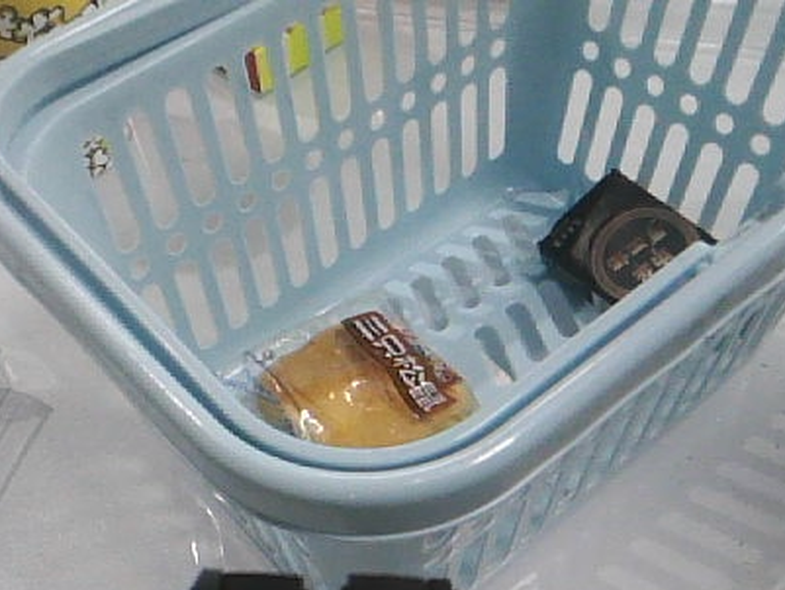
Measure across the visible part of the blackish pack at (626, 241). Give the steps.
True span ≈ 5.4 cm
Endpoints: (581, 287), (664, 204)
Span in pixels = sqrt((664 - 581)^2 + (287 - 204)^2) = 117 px
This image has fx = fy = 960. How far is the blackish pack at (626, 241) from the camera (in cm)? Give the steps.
Distance = focal length * true span / span in pixels = 960 * 5.4 / 117 = 44.3 cm
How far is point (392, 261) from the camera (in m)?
0.50
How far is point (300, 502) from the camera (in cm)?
22.8
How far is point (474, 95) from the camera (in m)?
0.47
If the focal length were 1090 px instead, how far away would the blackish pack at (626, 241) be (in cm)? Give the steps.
Distance = focal length * true span / span in pixels = 1090 * 5.4 / 117 = 50.3 cm
